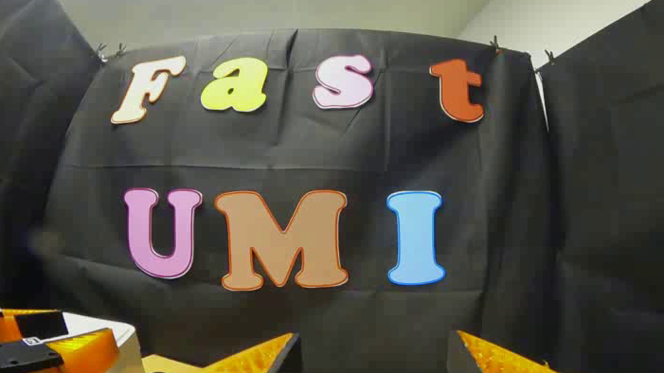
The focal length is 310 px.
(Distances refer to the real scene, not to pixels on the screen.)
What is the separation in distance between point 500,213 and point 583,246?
0.274 m

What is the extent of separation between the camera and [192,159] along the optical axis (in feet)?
3.000

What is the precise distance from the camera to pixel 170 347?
0.761m

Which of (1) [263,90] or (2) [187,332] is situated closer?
(2) [187,332]

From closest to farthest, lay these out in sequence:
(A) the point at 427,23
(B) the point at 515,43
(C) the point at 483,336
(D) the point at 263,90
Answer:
(C) the point at 483,336, (D) the point at 263,90, (B) the point at 515,43, (A) the point at 427,23

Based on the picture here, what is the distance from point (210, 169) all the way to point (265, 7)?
5.353 ft

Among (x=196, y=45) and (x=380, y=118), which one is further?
(x=196, y=45)

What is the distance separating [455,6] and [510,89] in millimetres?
1383

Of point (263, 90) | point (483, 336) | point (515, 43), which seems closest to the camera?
point (483, 336)

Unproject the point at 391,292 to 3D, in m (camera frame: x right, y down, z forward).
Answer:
(0.151, 0.304, 0.747)

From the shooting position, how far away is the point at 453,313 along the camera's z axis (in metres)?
0.710

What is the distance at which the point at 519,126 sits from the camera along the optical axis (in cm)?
84.9

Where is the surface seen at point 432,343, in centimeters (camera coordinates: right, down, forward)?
(25.9, 46.3, 69.3)

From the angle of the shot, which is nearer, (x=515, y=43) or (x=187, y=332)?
(x=187, y=332)

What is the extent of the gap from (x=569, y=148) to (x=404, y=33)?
29.89 inches

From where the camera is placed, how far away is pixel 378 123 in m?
0.893

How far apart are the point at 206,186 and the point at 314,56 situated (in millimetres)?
622

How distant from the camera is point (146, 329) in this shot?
0.772 meters

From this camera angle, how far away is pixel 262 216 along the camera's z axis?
2.722ft

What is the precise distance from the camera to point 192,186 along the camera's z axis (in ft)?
2.898

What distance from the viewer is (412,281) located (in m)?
0.748

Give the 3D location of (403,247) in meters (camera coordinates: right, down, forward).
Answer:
(0.186, 0.176, 0.776)

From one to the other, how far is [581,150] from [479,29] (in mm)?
1389
